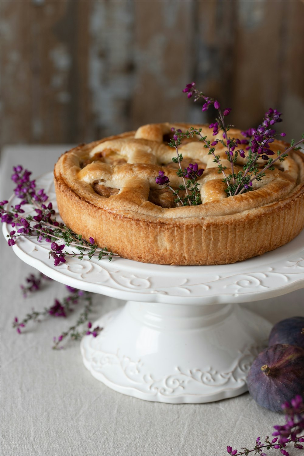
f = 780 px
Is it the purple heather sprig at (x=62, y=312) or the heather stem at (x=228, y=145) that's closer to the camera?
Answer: heather stem
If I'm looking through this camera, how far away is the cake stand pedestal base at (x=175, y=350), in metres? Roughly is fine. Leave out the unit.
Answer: 0.67
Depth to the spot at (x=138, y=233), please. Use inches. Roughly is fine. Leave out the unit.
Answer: 23
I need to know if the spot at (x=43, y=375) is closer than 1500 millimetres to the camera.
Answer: yes
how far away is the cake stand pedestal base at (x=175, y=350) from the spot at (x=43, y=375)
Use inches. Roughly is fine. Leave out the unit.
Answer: 5
